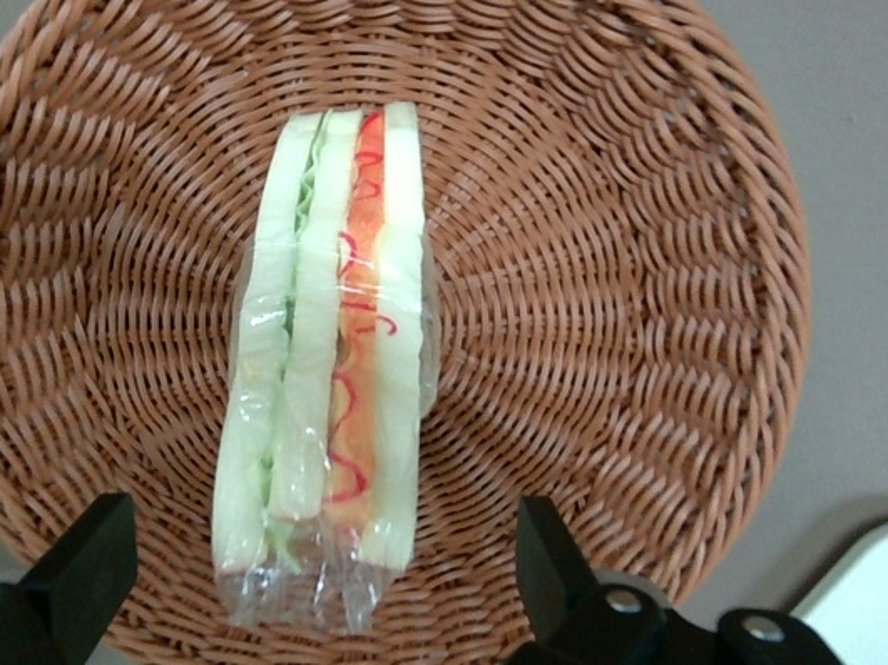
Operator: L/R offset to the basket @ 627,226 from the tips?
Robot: right 10.8 centimeters
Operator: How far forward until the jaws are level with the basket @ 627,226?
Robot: 9.7 centimeters
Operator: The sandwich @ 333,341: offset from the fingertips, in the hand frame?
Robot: right 0.0 centimeters, then up 3.9 centimeters, then forward 1.4 centimeters
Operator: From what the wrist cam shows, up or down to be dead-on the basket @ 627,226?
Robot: up
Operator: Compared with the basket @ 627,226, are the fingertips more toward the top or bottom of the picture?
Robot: bottom
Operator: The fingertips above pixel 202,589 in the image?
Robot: yes
